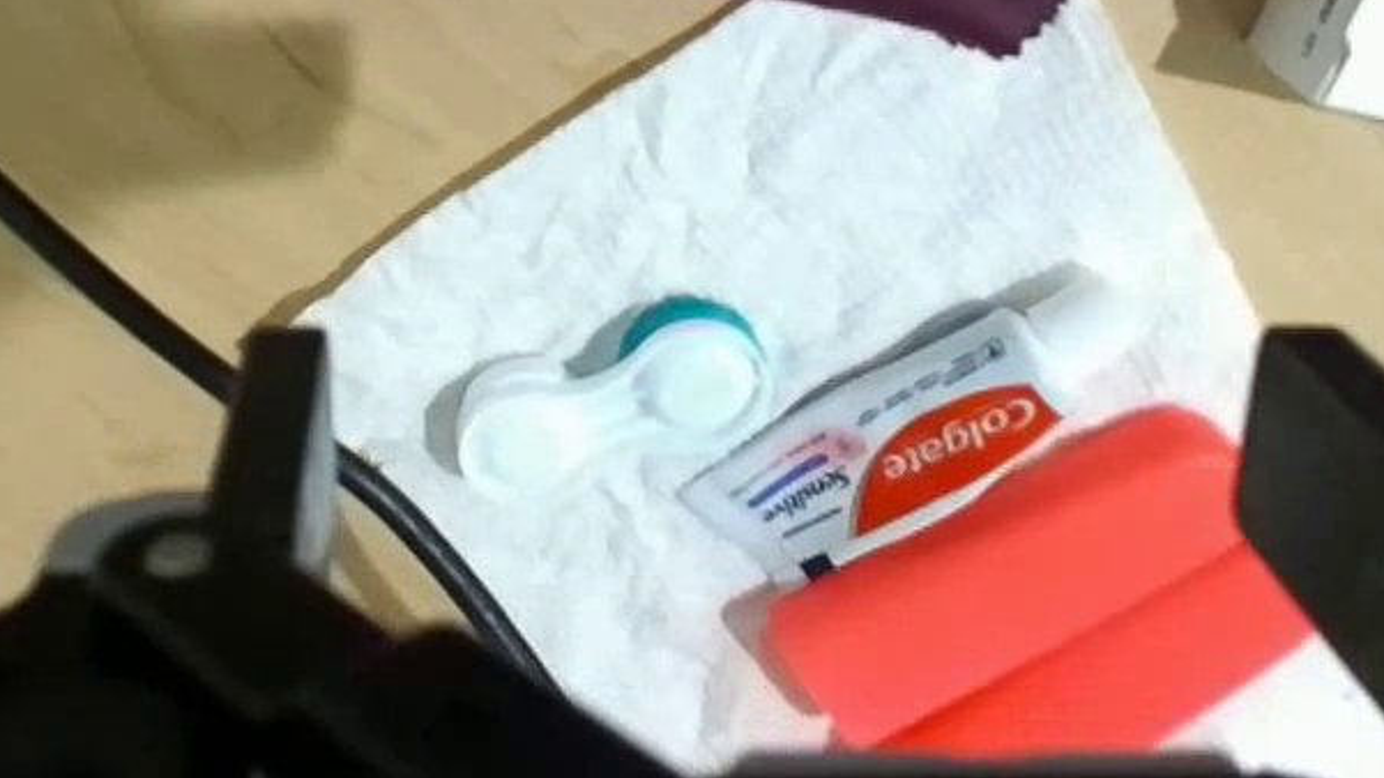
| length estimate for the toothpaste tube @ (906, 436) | 0.098 m |
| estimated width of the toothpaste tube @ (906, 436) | 0.036 m |
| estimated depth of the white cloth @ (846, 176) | 0.337 m |
